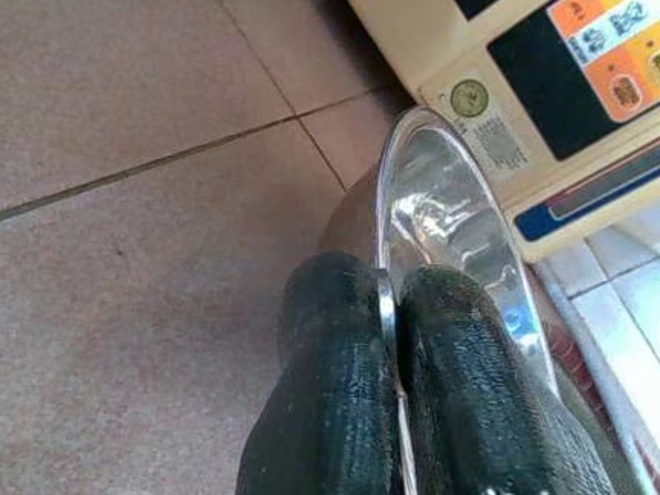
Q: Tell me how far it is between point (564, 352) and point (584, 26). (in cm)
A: 23.9
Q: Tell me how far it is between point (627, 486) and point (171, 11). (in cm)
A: 45.6
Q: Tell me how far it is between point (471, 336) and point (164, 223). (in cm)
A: 11.1
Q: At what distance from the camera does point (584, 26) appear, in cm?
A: 29.0
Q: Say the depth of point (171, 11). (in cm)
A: 21.6
